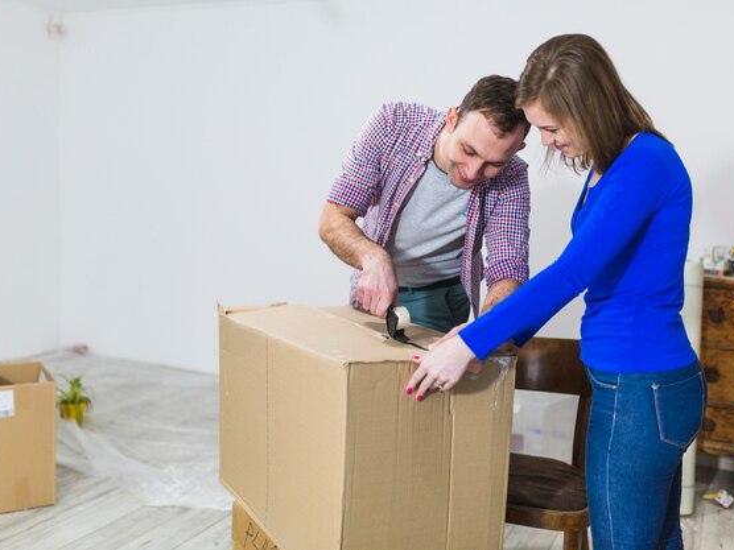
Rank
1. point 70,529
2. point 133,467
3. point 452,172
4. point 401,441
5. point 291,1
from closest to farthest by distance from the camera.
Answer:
1. point 401,441
2. point 452,172
3. point 70,529
4. point 133,467
5. point 291,1

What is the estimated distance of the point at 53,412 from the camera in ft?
8.26

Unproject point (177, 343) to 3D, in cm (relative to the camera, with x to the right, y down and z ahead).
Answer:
(-106, 38, 450)

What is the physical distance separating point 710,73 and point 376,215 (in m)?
1.77

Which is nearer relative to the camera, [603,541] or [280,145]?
[603,541]

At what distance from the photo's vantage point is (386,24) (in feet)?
12.0

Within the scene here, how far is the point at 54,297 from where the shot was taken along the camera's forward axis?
192 inches

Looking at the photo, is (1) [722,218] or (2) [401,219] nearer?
(2) [401,219]

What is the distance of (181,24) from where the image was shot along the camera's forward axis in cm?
427

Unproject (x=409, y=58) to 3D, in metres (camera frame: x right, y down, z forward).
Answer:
(0.19, -0.97, 3.62)

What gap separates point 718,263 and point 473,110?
157 cm

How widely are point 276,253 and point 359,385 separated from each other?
304cm

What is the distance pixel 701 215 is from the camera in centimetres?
307

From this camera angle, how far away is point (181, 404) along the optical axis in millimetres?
3766

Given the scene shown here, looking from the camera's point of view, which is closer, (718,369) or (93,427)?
(718,369)

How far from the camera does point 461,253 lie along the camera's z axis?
6.30ft

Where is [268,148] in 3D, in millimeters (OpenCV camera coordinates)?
(-498, -641, 4079)

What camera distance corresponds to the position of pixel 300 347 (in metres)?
1.24

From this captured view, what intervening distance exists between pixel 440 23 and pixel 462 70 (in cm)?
24

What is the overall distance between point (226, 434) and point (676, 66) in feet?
7.65

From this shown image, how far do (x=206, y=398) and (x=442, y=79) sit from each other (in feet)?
6.07

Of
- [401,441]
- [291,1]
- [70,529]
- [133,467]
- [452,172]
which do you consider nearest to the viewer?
[401,441]

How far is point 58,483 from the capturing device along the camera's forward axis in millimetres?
2778
